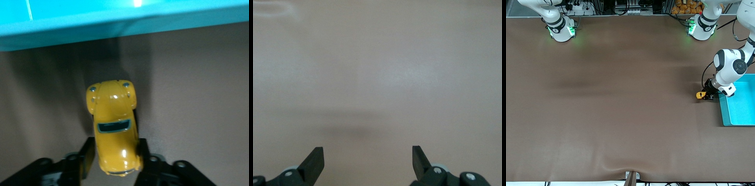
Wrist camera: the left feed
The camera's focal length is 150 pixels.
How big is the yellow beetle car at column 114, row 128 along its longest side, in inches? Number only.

3.5

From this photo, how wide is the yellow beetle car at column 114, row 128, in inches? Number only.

1.5

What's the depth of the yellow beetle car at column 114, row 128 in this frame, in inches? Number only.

5.3

